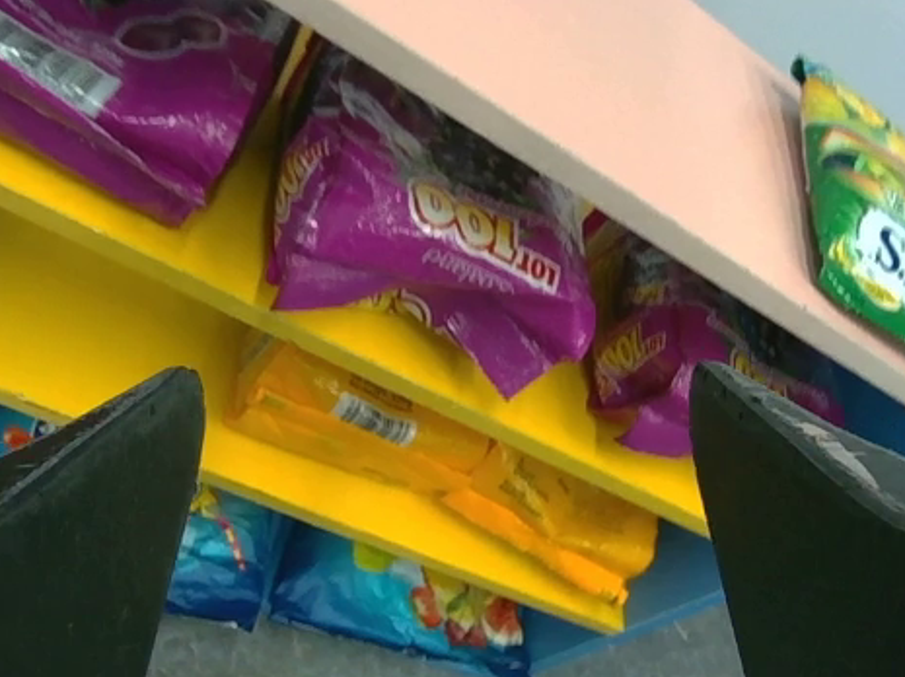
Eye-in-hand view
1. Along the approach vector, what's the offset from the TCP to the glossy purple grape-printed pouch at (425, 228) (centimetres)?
approximately 12.0 cm
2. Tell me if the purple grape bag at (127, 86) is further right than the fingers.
no
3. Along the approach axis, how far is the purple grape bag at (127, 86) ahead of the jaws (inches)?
approximately 5.9 in
